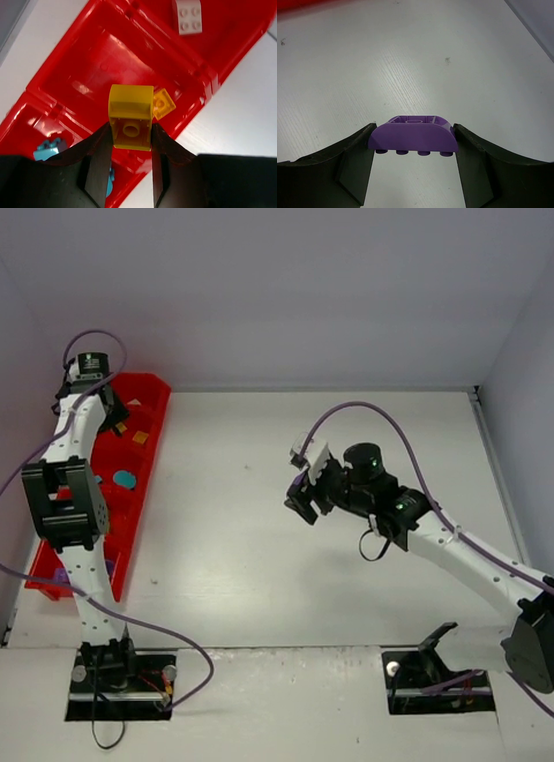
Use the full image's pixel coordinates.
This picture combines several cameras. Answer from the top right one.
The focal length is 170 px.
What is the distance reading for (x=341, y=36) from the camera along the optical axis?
37.5 cm

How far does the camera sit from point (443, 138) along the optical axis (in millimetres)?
112

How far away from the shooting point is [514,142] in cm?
36.4

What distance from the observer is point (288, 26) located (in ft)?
1.20

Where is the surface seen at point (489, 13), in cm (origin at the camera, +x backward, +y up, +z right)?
(-45.5, 24.3, 20.4)

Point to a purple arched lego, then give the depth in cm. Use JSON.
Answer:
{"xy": [413, 134], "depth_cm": 11.4}

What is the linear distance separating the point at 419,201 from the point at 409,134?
0.25m

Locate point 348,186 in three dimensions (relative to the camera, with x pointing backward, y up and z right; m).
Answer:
(-0.091, -0.044, -0.035)

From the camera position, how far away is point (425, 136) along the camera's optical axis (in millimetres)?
113

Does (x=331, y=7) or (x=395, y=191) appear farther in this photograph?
(x=331, y=7)

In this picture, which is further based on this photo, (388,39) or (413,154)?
(388,39)

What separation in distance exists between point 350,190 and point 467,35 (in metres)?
0.43

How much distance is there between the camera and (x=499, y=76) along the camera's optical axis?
40.5 centimetres

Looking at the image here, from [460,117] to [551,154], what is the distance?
217 mm

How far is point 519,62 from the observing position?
424 millimetres

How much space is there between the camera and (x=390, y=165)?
0.32 m

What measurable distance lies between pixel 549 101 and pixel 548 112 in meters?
0.03

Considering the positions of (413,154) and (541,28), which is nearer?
(413,154)
